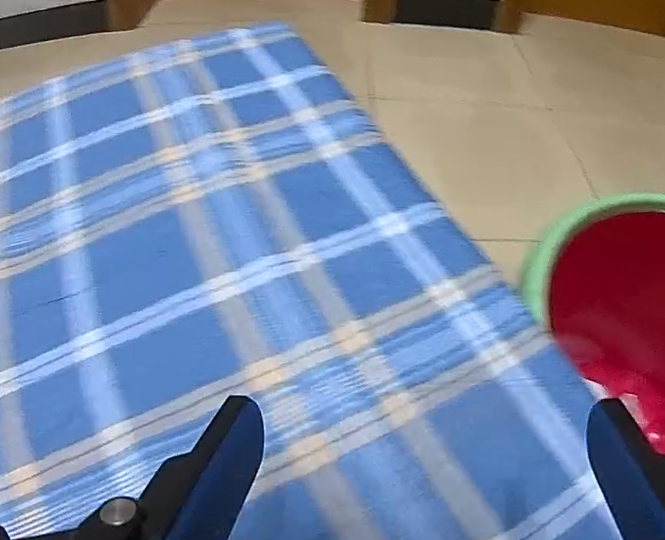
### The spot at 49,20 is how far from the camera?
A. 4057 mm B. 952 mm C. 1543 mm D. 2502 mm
C. 1543 mm

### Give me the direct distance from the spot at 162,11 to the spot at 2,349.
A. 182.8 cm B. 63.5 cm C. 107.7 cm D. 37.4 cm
A. 182.8 cm

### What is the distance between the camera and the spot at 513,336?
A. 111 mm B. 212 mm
B. 212 mm

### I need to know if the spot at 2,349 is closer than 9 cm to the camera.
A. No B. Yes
A. No

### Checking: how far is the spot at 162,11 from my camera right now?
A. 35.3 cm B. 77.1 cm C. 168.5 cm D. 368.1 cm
C. 168.5 cm

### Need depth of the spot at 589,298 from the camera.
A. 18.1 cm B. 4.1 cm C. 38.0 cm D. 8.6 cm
C. 38.0 cm

